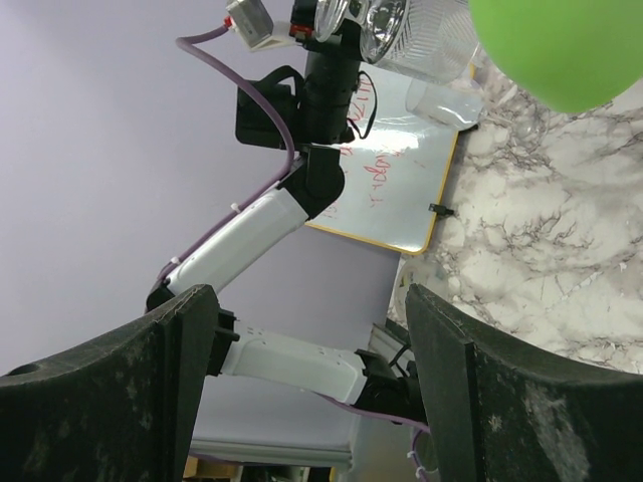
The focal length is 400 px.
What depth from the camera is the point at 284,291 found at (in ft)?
2.77

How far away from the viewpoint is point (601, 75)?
22.2cm

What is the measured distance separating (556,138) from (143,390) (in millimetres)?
549

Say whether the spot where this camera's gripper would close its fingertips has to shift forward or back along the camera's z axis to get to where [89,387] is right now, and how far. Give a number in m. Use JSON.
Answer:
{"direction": "back", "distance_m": 0.079}

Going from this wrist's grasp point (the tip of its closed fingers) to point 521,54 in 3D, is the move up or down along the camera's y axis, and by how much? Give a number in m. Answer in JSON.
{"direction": "up", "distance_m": 0.130}

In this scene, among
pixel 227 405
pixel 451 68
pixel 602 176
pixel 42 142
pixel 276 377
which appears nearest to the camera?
pixel 451 68

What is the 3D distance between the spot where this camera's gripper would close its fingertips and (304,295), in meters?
0.71

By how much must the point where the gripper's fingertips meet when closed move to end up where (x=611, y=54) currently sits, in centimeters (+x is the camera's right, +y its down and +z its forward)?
(16.3, -12.3, 6.4)

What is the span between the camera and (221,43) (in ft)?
2.57

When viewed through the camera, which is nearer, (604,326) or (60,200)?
(604,326)

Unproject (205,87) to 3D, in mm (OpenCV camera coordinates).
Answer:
(-238, -311, 781)

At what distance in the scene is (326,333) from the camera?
2.864ft

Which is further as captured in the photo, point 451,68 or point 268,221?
point 268,221

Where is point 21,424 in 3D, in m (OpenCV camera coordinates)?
(-0.043, 0.025, 0.055)

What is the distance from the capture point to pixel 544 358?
7.7 cm

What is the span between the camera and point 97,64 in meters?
0.73

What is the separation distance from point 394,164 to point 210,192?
0.37 m

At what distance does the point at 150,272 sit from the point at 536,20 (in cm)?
75.1

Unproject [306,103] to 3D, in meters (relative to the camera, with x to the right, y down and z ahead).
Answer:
(-0.019, -0.150, 0.421)

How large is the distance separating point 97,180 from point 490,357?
2.704 feet

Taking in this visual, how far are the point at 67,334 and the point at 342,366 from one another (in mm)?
562

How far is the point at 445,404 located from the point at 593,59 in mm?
220

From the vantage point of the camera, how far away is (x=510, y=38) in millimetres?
223

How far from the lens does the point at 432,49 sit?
0.29m

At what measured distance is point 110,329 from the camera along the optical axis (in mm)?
765

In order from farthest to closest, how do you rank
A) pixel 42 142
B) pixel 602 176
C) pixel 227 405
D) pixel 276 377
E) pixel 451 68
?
pixel 227 405 > pixel 42 142 > pixel 276 377 > pixel 602 176 > pixel 451 68
